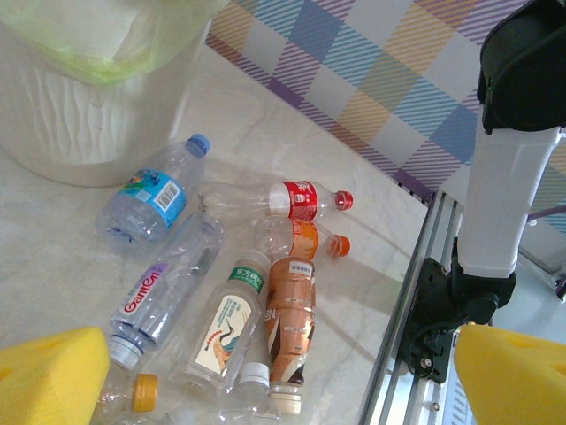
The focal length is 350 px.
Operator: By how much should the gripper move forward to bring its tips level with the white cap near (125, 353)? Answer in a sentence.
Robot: The approach-axis offset between the TCP and the white cap near (125, 353) is 0.152 meters.
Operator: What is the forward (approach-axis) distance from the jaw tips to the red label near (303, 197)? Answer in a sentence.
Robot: Moving straight along its axis, the tool tip reaches the level of the red label near (303, 197) after 0.371 meters.
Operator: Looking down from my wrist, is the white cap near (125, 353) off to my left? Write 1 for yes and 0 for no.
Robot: 1
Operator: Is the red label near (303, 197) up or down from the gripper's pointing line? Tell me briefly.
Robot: Move down.
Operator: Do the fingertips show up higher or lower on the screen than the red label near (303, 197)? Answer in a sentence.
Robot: The fingertips are lower in the photo.
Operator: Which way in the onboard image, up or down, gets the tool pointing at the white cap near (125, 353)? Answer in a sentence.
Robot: In the gripper's camera frame, the direction toward the white cap near (125, 353) is down.
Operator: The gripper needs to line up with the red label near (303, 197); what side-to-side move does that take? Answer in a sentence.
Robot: Compared with the fingertips, the red label near (303, 197) sits off to the side by 0.036 meters to the right.
